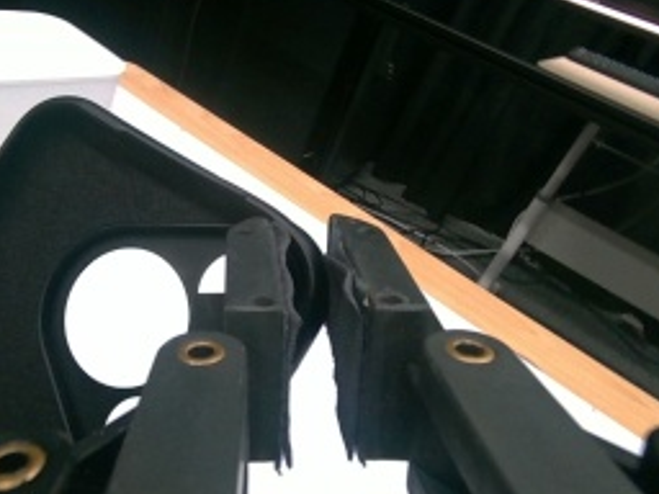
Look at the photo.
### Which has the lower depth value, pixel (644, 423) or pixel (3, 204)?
pixel (3, 204)

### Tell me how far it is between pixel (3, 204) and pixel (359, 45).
approx. 144.4 cm

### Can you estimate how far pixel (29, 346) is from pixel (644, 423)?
approx. 45.8 cm

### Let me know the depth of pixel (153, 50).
approx. 143.2 cm

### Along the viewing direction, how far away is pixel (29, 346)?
approx. 9.6 cm

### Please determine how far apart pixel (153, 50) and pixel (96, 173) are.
approx. 149.2 cm

